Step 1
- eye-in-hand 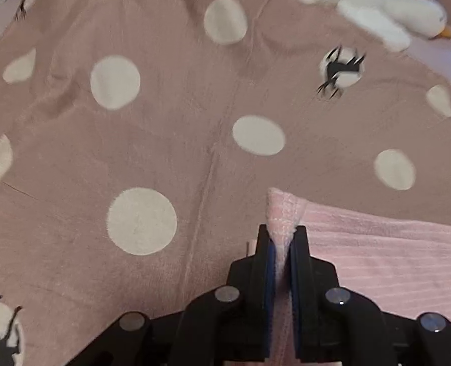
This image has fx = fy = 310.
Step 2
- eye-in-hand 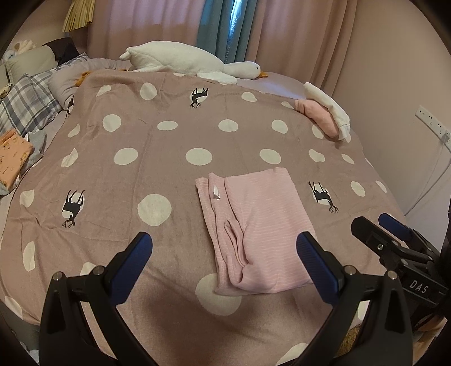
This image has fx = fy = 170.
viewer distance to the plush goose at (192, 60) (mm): 622
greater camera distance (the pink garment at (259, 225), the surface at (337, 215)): surface at (337, 215)
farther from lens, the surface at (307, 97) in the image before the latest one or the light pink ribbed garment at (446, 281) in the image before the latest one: surface at (307, 97) in the image before the latest one
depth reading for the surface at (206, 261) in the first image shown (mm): 269
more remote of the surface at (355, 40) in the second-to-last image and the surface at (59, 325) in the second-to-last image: surface at (355, 40) in the second-to-last image
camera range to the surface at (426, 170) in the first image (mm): 395
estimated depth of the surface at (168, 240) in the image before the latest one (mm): 275
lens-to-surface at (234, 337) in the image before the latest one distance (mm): 69
